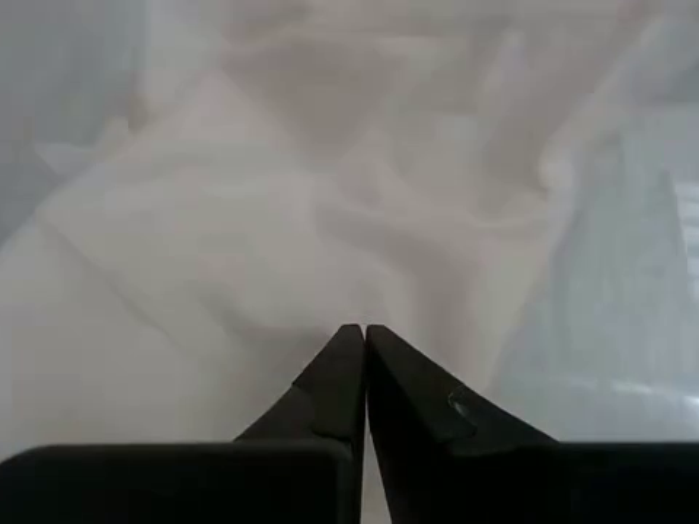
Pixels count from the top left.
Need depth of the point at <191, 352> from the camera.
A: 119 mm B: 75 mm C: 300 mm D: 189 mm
A
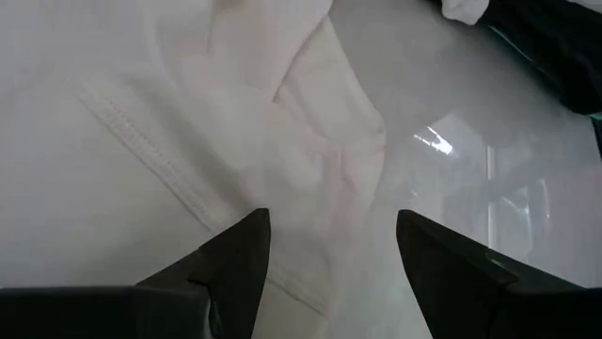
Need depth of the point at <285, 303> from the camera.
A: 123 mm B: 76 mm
A
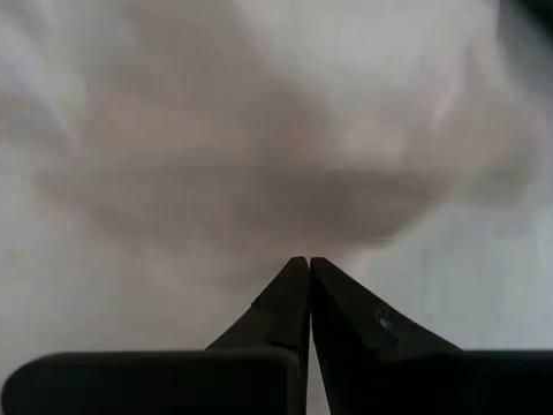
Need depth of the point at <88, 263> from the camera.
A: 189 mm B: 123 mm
B
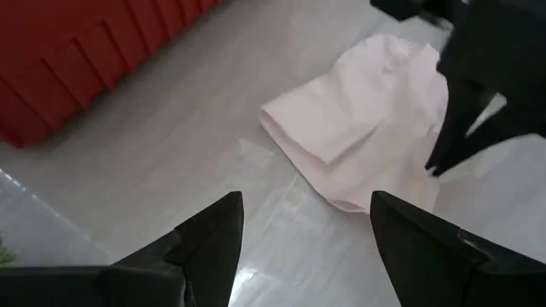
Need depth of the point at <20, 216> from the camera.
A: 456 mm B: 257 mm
B
